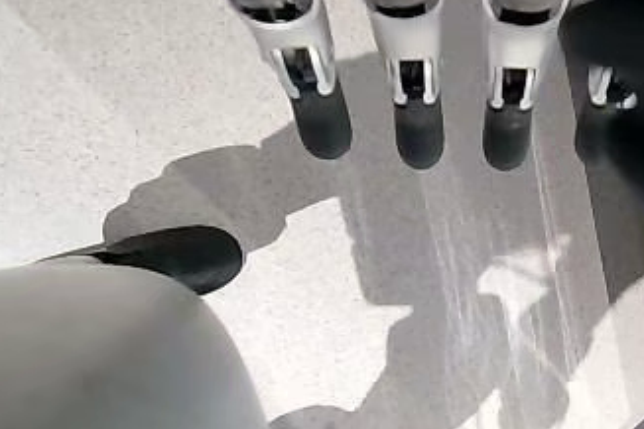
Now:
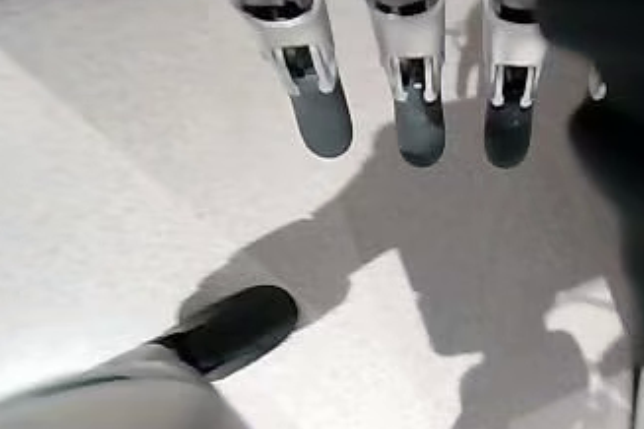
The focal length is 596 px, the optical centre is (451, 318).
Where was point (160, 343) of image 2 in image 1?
[93, 256]
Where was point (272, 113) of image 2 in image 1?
[222, 32]
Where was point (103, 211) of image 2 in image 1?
[29, 114]
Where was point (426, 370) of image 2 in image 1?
[360, 317]
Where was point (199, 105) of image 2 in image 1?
[144, 13]
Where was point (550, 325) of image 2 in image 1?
[481, 288]
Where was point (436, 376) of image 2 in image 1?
[369, 324]
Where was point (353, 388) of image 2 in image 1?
[286, 327]
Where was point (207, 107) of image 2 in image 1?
[152, 16]
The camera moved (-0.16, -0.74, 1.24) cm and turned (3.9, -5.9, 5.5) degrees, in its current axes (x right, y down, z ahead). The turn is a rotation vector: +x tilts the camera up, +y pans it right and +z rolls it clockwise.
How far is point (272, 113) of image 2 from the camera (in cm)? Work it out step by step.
In image 1: (222, 32)
Lens distortion: small
Corrected for the turn = (222, 32) rotated by (-3.9, 5.9, -5.5) degrees = (273, 108)
Shift in y = 108 − 113 = -5 px, too small to triangulate
Estimated depth ≈ 58.2 cm
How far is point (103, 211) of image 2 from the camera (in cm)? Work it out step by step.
In image 1: (29, 114)
Lens distortion: too large to triangulate
Estimated depth ≈ 54.7 cm
